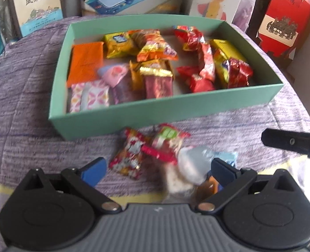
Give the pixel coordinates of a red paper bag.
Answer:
(288, 17)

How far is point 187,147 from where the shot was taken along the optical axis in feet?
0.700

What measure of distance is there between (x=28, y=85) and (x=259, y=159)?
1.409ft

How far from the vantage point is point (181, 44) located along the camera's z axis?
331 millimetres

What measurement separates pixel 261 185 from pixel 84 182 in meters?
0.102

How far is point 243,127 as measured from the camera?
245 millimetres

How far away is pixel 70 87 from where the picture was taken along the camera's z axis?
235mm

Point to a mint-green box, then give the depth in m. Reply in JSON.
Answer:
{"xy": [156, 112], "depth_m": 0.199}

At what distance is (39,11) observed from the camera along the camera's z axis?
0.297 m

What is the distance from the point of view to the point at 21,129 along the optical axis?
196 millimetres

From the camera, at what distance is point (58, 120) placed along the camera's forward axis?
157 millimetres

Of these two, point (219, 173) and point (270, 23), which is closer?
point (219, 173)

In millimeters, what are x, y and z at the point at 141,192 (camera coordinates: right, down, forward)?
(-16, 78, 180)

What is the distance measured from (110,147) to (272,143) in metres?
0.186

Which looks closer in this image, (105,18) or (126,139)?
(126,139)

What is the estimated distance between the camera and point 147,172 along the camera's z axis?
194mm

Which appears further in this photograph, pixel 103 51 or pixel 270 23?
pixel 270 23

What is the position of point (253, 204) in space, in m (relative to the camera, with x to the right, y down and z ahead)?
(0.042, 0.034, 0.055)

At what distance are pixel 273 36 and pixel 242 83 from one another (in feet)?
2.673
